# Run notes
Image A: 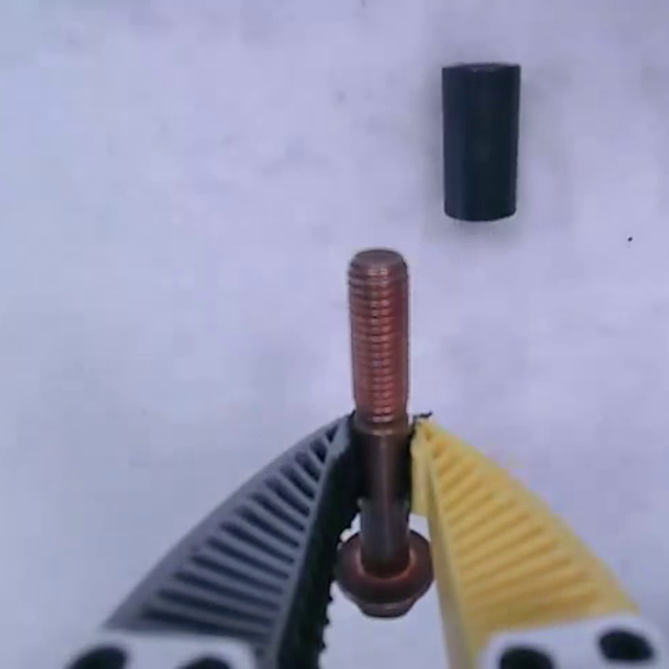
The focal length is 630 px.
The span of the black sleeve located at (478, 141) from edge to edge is 1.8 centimeters.
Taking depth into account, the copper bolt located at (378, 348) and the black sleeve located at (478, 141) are 6.5 centimeters apart.
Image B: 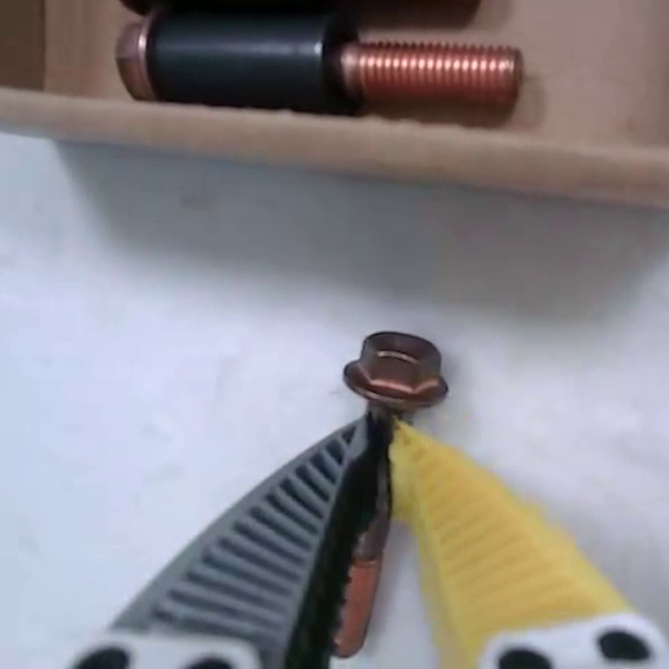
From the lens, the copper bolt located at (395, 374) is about 11.5 centimeters away.
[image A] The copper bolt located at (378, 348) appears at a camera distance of 10.5 centimeters.
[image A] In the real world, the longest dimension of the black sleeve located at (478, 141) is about 3.5 centimeters.
